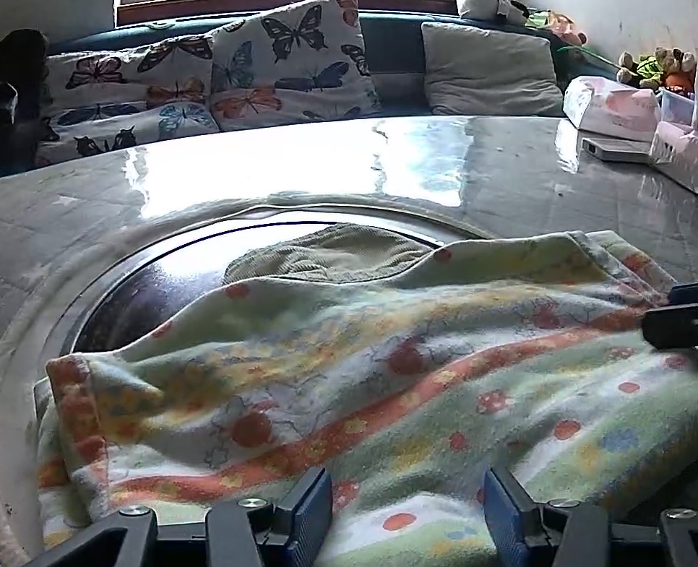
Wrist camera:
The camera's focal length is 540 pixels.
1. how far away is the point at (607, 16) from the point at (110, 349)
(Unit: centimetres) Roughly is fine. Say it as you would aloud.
Two hundred sixty-one centimetres.
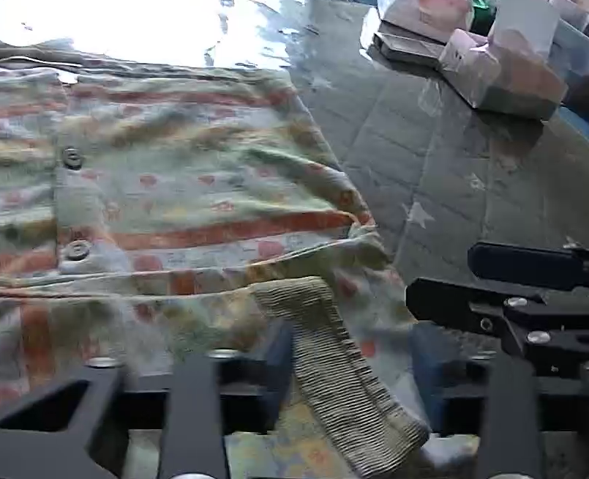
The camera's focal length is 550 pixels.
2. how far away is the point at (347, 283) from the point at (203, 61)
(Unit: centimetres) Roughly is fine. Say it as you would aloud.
Twenty-four centimetres.
